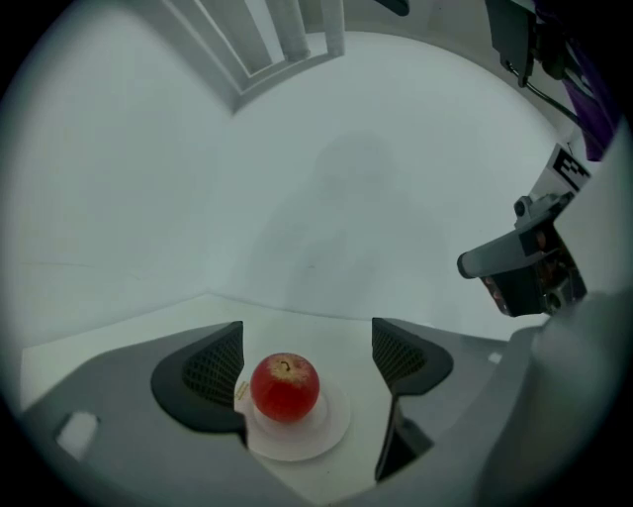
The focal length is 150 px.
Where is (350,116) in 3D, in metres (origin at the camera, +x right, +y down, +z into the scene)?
(0.133, -0.513, 0.443)

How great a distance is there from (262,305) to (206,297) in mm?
218

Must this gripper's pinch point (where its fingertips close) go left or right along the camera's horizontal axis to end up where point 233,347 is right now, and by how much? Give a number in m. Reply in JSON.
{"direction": "left", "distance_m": 0.051}

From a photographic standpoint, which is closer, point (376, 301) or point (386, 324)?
point (386, 324)

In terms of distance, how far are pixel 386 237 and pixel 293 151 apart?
0.433 metres

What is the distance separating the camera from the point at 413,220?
0.411 metres

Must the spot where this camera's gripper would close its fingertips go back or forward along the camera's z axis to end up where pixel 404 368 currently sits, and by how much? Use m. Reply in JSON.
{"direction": "back", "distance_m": 0.059}

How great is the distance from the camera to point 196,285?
45.2 cm

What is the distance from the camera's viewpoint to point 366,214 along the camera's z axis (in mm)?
434

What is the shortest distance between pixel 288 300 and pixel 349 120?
68.3cm

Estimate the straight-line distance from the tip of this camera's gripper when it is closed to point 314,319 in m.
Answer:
0.332

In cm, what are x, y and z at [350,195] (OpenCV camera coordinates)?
(10.9, -17.5, 44.1)

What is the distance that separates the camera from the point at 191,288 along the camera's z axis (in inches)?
16.89

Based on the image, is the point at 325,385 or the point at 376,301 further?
the point at 376,301

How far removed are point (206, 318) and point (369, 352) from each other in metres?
0.416

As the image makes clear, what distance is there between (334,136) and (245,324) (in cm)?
65.7

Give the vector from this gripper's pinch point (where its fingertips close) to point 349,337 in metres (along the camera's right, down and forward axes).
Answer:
(0.074, 0.154, 0.219)

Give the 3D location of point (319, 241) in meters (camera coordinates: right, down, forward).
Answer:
(0.013, -0.032, 0.453)

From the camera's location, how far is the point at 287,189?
47.0 cm

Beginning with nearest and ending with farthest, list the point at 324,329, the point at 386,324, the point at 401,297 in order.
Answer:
the point at 386,324
the point at 324,329
the point at 401,297

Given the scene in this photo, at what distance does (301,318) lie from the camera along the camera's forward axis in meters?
0.412

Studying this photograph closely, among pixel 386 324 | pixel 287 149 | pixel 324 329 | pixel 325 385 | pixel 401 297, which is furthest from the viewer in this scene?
pixel 287 149

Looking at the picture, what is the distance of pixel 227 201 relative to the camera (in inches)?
19.74

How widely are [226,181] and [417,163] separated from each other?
2.310 ft

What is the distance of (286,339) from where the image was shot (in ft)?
1.008

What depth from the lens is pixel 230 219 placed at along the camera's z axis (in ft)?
1.631

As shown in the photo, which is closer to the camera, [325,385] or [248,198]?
[325,385]
